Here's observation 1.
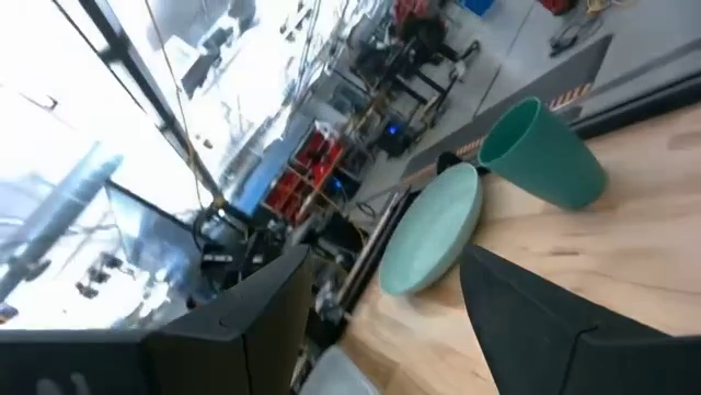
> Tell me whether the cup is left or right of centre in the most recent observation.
right
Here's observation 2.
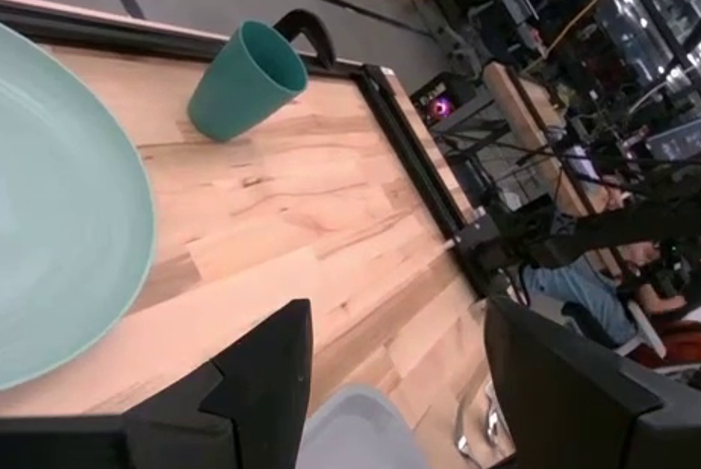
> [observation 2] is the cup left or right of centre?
left
